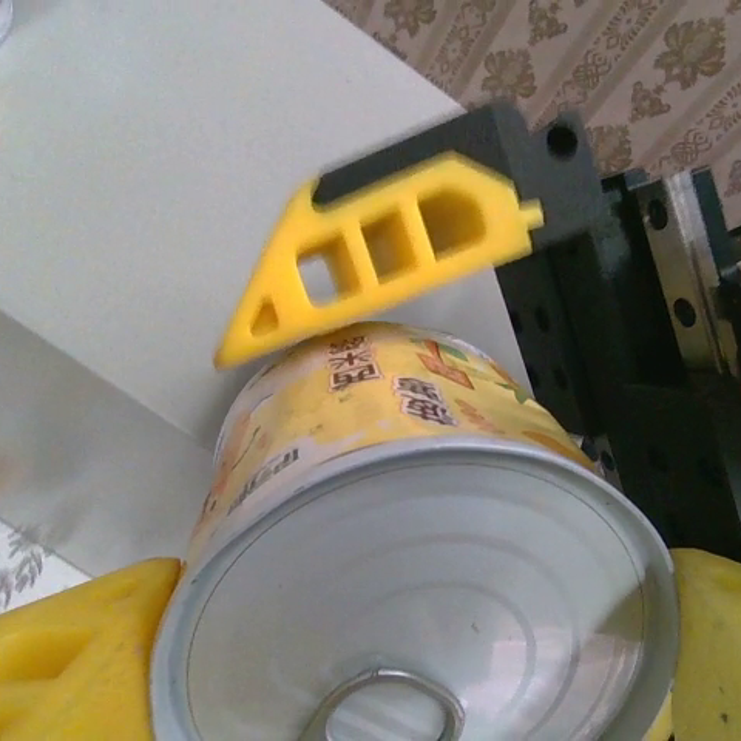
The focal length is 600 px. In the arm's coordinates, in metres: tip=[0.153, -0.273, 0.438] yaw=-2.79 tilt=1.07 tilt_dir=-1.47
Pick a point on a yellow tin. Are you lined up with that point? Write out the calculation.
Yellow tin: at (425, 525)
Spot straight below the gripper: (425, 591)
Gap right in the picture: about -0.007 m
Gap up in the picture: about 0.005 m
Picture right, in the arm's axes = (cos(yaw), sin(yaw)) = (cos(-2.79), sin(-2.79)) = (-0.939, -0.344)
Picture up, in the arm's axes = (-sin(yaw), cos(yaw)) = (0.344, -0.939)
Move = gap right * picture right + gap up * picture up = -0.007 * (-0.939, -0.344) + 0.005 * (0.344, -0.939) = (0.008, -0.002) m
Goal = tip + move = (0.153, -0.273) + (0.008, -0.002) = (0.161, -0.275) m
Distance to move = sqrt(0.008^2 + (-0.002)^2) = 0.008 m
Lined up (within 0.02 m)? 0.008 < 0.02, so yes
